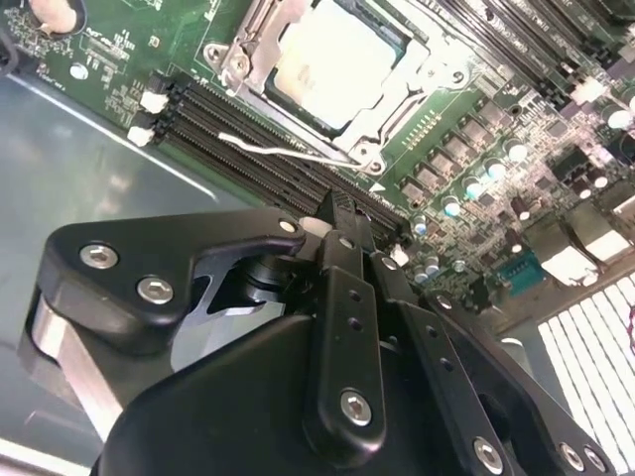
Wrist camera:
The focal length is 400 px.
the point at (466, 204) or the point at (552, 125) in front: point at (552, 125)
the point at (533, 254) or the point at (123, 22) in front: point at (123, 22)
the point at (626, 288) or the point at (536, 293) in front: point at (626, 288)
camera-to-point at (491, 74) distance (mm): 170
